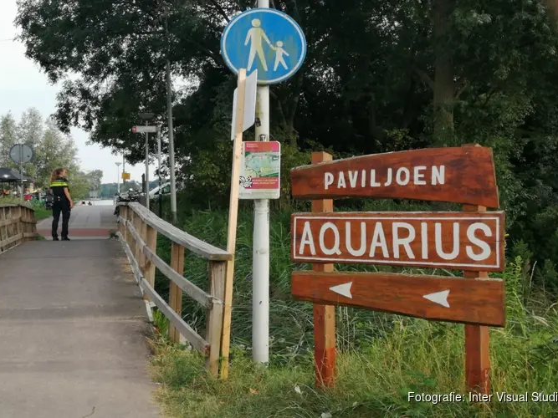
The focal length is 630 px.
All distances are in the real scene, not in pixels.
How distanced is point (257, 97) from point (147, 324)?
2607mm

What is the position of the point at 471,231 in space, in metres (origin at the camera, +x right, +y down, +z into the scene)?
(1.00, 0.12, 3.29)

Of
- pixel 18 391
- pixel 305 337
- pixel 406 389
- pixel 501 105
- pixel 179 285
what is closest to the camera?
pixel 406 389

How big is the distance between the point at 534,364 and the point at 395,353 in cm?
117

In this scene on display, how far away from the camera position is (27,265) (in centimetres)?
955

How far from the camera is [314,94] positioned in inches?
938

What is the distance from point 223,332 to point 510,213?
1109 cm

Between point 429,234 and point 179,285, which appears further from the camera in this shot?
point 179,285

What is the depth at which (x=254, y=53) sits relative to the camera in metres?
5.06

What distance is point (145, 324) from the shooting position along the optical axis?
628 centimetres

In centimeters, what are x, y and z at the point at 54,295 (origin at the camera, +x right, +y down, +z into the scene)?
(-269, 104, 745)

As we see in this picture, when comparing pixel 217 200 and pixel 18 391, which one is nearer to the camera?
pixel 18 391

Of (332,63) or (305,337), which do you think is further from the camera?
(332,63)

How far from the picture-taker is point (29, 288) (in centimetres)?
782

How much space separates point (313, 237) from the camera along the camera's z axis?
4.04 metres

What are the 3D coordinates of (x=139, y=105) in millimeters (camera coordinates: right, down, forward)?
(-5184, -3833, 23141)

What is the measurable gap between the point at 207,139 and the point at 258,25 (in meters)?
15.5

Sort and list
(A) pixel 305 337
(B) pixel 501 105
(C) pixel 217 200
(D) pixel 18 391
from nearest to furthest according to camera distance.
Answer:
1. (D) pixel 18 391
2. (A) pixel 305 337
3. (B) pixel 501 105
4. (C) pixel 217 200

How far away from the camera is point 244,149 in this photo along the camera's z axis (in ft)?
16.6

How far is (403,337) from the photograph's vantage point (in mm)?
4929

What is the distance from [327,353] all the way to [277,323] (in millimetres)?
2847

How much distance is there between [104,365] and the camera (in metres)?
5.09

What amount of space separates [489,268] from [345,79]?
58.8 ft
